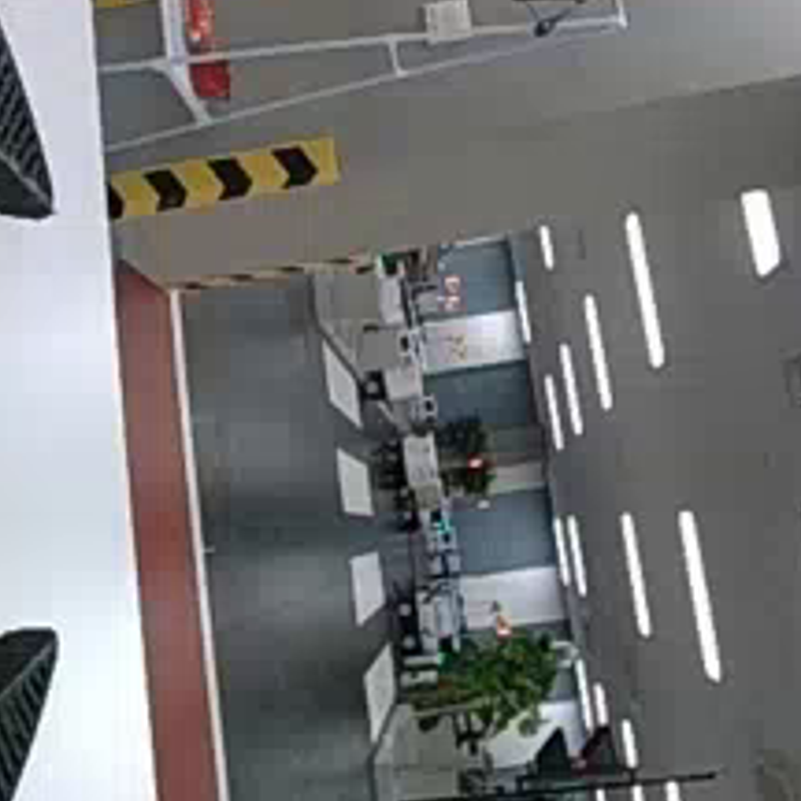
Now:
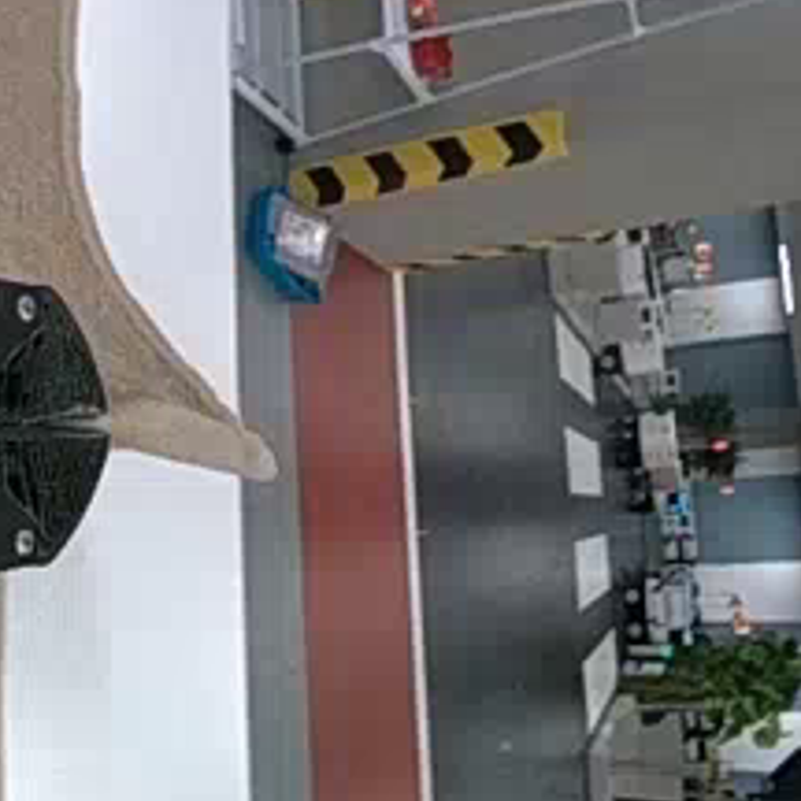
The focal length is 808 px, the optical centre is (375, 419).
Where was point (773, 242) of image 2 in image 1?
[511, 279]
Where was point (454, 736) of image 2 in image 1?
[247, 752]
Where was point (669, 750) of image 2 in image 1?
[445, 751]
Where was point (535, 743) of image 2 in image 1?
[325, 758]
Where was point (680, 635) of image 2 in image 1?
[449, 643]
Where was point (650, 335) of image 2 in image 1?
[409, 362]
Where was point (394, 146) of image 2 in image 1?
[174, 164]
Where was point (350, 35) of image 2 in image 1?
[135, 52]
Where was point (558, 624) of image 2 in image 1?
[338, 639]
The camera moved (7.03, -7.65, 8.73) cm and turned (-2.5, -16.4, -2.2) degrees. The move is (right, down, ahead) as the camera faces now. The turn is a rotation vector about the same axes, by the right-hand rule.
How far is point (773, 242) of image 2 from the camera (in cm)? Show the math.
Match in image 1: (511, 279)
Lens distortion: small
Corrected for the turn = (511, 279) rotated by (2.5, 16.4, 2.2) degrees = (778, 237)
Shift in x = 778 − 773 = 5 px, too small to triangulate
Depth by eye ≈ 1214.2 cm
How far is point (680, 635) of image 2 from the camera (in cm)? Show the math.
Match in image 1: (449, 643)
Lens distortion: small
Corrected for the turn = (449, 643) rotated by (2.5, 16.4, 2.2) degrees = (684, 627)
Shift in y = 627 − 635 = -8 px, too small to triangulate
Depth by eye ≈ 889.7 cm
